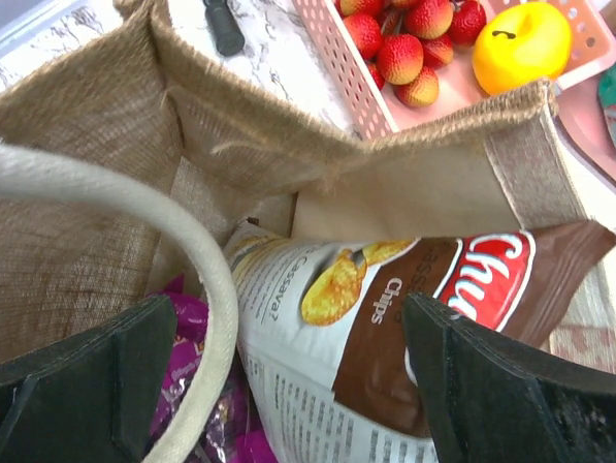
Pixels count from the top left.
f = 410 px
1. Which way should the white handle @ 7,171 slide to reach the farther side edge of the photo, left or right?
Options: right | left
right
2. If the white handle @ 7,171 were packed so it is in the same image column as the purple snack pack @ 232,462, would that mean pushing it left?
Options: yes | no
no
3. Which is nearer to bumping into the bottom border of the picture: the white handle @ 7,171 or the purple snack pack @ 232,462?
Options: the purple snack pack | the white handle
the purple snack pack
